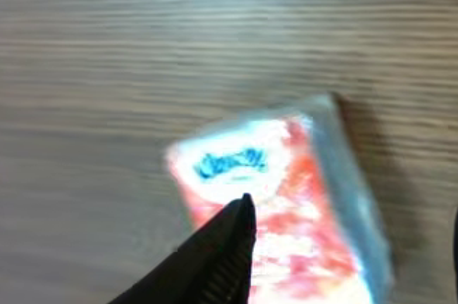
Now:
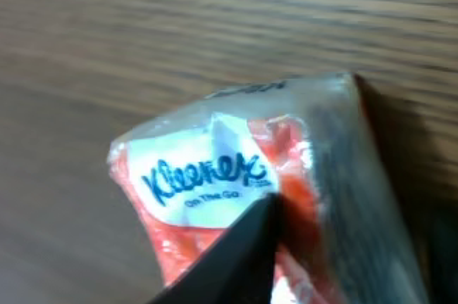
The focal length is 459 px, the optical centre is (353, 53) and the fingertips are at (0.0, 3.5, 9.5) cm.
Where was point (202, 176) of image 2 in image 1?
[234, 162]
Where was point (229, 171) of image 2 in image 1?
[252, 158]
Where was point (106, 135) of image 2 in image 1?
[130, 158]
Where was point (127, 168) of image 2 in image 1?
[181, 161]
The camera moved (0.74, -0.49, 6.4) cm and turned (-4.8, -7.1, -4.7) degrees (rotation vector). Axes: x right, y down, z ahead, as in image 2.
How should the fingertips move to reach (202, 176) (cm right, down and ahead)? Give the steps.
Match in image 1: (234, 162)
Lens distortion: small
Without the rotation = (234, 162) rotated by (4.8, 7.1, 4.7) degrees = (288, 113)
Disparity in x = 288 − 202 = 86 px
Pixels from centre = 288 − 353 = -65 px
Depth = (focal length × move right − pixels from centre × move ahead) ÷ disparity = (459 × 0.74 − (-65) × 6.4) ÷ 86 = (339.66 − (-416)) ÷ 86 = 755.66 ÷ 86 = 8.8 cm
Right of the camera = (x − centre x) × depth ÷ focal length = (202 − 353) × 8.8 ÷ 459 = -2.9 cm
Down from the camera = (y − centre y) × depth ÷ focal length = (176 − 53) × 8.8 ÷ 459 = 2.4 cm
From the fingertips = (right, down, depth) − fingertips = (-2.9, 2.4, 8.8) − (0.0, 3.5, 9.5) = (-2.9, -1.1, -0.7) cm
Would the fingertips close on that exact spot? maybe
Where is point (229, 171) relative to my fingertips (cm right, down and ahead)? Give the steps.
Match in image 1: (252, 158)
Lens distortion: small
Without the rotation = (252, 158) rotated by (4.8, 7.1, 4.7) degrees = (305, 111)
Disparity in x = 305 − 229 = 76 px
Pixels from centre = 305 − 353 = -48 px
Depth = (focal length × move right − pixels from centre × move ahead) ÷ disparity = (459 × 0.74 − (-48) × 6.4) ÷ 76 = (339.66 − (-307.2)) ÷ 76 = 646.86 ÷ 76 = 8.5 cm
Right of the camera = (x − centre x) × depth ÷ focal length = (229 − 353) × 8.5 ÷ 459 = -2.3 cm
Down from the camera = (y − centre y) × depth ÷ focal length = (171 − 53) × 8.5 ÷ 459 = 2.2 cm
From the fingertips = (right, down, depth) − fingertips = (-2.3, 2.2, 8.5) − (0.0, 3.5, 9.5) = (-2.3, -1.3, -1.0) cm
Would the fingertips close on that exact spot? maybe
